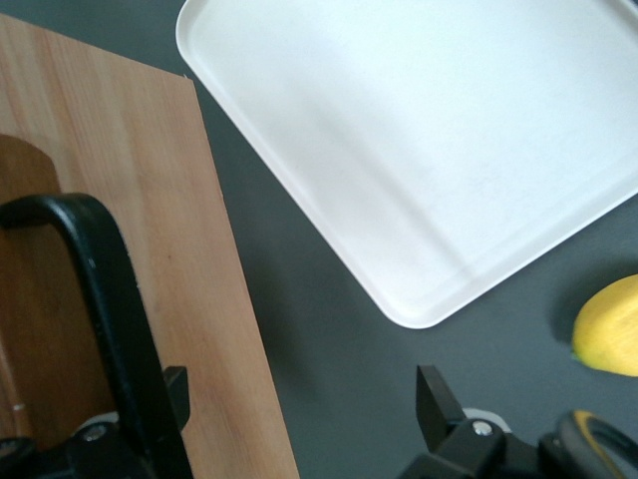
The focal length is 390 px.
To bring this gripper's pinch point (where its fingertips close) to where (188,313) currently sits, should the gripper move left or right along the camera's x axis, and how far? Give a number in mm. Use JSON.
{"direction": "left", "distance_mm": 55}

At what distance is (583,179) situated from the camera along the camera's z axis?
27.5cm

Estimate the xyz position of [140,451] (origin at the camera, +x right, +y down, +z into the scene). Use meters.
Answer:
(-0.051, 0.058, 0.105)

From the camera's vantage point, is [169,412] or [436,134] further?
[436,134]

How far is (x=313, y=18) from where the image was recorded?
0.330 metres

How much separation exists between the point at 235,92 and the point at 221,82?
0.76 inches

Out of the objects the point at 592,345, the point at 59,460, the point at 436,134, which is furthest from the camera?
the point at 436,134

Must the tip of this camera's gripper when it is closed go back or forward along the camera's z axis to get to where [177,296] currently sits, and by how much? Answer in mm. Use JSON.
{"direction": "forward", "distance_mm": 24}

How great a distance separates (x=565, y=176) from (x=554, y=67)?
0.078m

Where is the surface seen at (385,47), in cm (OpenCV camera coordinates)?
(5.0, -15.7, 31.2)

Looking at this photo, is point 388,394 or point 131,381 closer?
point 131,381

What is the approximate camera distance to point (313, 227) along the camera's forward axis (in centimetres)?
36.6

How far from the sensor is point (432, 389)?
0.117m

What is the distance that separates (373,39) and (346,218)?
0.151m

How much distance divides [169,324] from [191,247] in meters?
0.042

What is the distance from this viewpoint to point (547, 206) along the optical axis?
0.287m

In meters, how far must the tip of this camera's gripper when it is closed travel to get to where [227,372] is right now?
0.059

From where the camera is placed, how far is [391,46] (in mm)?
310

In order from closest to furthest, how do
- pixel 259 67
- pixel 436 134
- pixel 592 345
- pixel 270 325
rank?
pixel 592 345, pixel 436 134, pixel 259 67, pixel 270 325

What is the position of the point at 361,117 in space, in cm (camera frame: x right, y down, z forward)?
(3.2, -10.5, 32.9)

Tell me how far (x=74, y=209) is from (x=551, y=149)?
300 millimetres

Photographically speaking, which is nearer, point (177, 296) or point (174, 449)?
point (174, 449)

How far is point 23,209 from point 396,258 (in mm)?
276

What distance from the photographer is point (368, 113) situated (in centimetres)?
32.6

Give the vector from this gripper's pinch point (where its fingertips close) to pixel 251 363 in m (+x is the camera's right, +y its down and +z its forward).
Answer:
(-0.031, 0.016, 0.061)

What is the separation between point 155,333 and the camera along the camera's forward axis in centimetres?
16.2

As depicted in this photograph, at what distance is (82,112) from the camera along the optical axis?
0.511 ft
